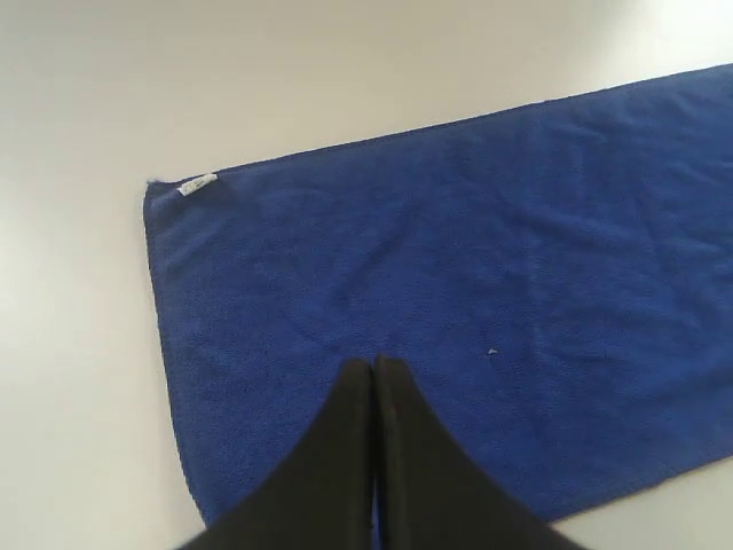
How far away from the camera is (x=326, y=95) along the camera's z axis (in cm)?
47.8

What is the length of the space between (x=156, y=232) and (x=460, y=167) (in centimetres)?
23.0

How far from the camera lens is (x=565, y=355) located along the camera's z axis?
1.171ft

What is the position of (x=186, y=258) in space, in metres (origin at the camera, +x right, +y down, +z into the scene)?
(-0.122, 0.006, 0.387)

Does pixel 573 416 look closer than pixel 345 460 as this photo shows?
No

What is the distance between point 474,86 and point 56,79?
0.353 m

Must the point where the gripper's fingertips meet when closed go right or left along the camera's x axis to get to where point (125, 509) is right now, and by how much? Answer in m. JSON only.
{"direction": "left", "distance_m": 0.131}

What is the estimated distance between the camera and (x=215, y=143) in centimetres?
44.6

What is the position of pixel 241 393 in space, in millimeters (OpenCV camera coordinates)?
(-73, 85, 334)

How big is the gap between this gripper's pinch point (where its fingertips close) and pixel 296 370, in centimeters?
23.3

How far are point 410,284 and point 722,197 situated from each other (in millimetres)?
249

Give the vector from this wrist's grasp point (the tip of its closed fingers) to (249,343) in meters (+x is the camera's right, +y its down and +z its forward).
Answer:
(-0.074, 0.027, 0.233)

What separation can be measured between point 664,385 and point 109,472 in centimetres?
33.1

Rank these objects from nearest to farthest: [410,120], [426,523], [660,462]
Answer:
[426,523], [660,462], [410,120]

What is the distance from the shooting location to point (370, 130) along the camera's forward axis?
459 mm

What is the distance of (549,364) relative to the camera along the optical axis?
13.94 inches

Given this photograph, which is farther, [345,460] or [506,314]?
[506,314]

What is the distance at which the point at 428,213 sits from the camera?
41.3cm

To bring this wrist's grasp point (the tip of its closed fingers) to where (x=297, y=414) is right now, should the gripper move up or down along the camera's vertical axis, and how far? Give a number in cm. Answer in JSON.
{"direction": "down", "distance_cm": 6.4}

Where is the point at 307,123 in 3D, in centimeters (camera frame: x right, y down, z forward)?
(-4.6, -10.3, 46.1)

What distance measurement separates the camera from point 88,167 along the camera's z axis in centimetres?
42.9

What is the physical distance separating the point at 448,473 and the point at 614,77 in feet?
1.664

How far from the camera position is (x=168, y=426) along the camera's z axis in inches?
13.05

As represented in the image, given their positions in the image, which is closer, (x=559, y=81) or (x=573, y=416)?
(x=573, y=416)

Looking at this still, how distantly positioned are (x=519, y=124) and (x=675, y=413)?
0.241 metres

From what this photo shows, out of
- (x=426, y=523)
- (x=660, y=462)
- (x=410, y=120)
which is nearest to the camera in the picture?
(x=426, y=523)

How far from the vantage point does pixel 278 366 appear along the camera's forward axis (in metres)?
0.345
